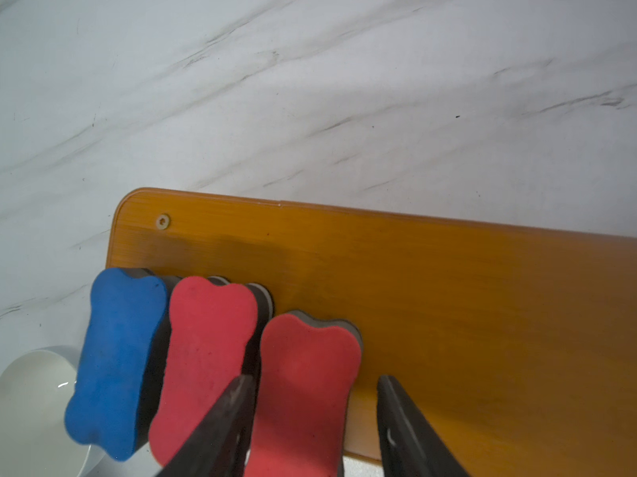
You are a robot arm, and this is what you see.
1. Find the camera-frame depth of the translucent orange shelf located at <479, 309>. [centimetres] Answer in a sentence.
The z-distance from the camera to the translucent orange shelf located at <479, 309> is 10.9 cm.
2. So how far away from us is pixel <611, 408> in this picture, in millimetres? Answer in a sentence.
The camera sees pixel <611, 408> at a depth of 99 mm.
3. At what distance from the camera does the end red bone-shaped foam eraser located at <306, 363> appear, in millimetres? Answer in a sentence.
The camera sees the end red bone-shaped foam eraser located at <306, 363> at a depth of 99 mm.
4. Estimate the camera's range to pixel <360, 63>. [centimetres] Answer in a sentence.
Pixel <360, 63> sits 28.2 cm from the camera.
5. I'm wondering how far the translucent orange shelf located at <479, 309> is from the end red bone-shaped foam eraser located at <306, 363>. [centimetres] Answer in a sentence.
The translucent orange shelf located at <479, 309> lies at a distance from the end red bone-shaped foam eraser located at <306, 363> of about 7.2 cm.
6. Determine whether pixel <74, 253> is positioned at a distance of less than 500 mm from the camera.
Yes
